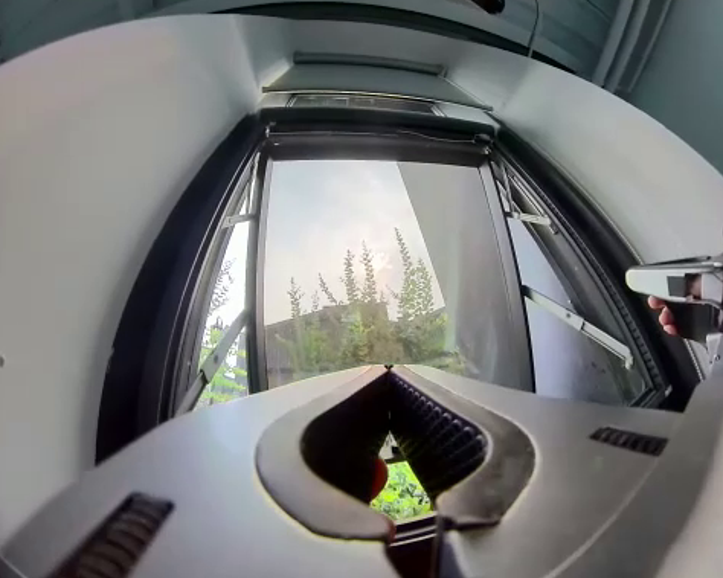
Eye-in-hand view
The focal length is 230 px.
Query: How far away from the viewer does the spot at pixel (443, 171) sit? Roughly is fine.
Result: 61 cm.
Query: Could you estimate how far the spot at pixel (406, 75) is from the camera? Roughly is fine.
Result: 80 cm.
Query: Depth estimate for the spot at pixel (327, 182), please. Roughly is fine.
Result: 57 cm.
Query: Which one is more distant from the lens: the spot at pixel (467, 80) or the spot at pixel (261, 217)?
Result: The spot at pixel (467, 80).
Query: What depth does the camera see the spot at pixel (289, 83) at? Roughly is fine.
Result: 57 cm.
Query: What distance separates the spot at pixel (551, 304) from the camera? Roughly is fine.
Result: 45 cm.
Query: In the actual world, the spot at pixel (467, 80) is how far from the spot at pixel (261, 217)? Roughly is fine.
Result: 99 cm.
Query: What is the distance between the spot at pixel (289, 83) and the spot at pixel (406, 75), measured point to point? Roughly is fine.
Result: 60 cm.
